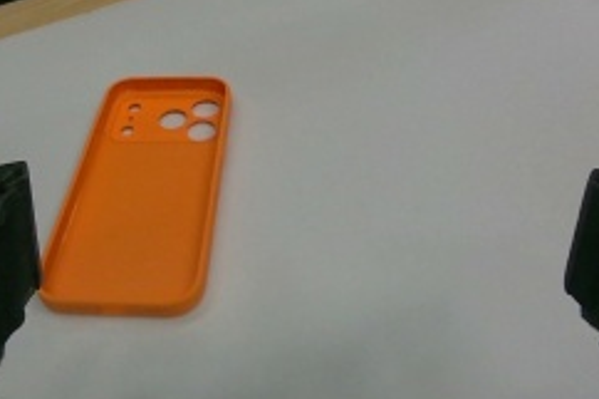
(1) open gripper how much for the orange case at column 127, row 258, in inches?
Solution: Roughly 2.9 inches
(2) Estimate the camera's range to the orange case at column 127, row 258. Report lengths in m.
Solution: Roughly 0.251 meters
